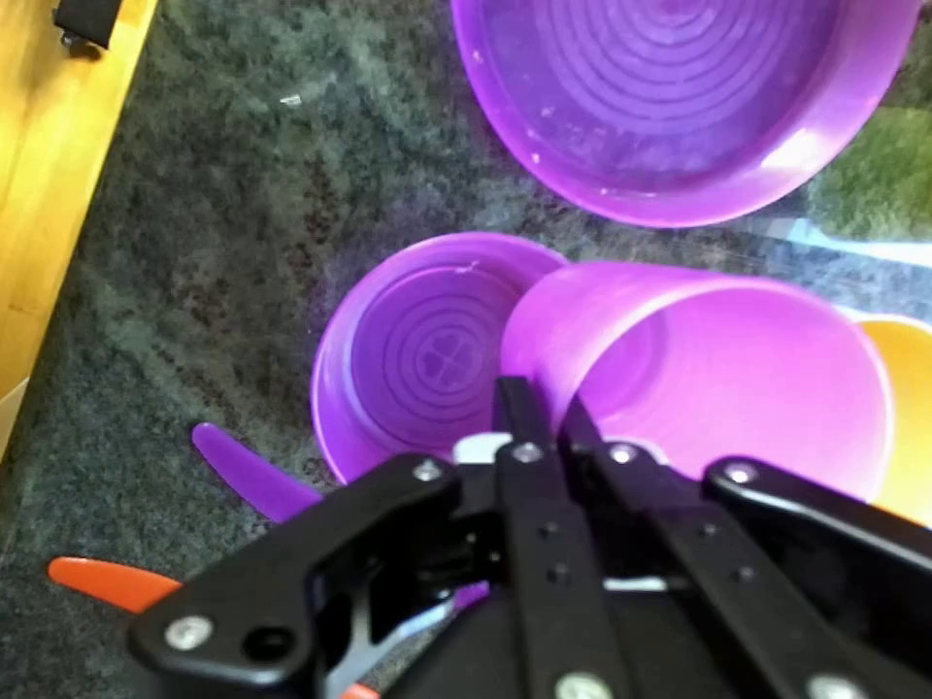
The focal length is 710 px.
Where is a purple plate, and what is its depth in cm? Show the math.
Location: (667, 78)
Edge pixels: (484, 114), (871, 114)
Size in pixels = 871 - 484 = 387 px
Real size ≈ 15.8 cm
Distance = focal length · real size / size in pixels = 710 · 15.8 / 387 = 29.0 cm
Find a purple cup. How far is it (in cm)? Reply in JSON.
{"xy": [745, 379], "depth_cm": 18.9}
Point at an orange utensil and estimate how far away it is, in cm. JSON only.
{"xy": [110, 582], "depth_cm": 31.5}
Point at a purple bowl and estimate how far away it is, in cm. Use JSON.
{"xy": [420, 363], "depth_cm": 30.6}
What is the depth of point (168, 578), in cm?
32.0
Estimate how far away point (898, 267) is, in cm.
33.0
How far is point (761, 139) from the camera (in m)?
0.301
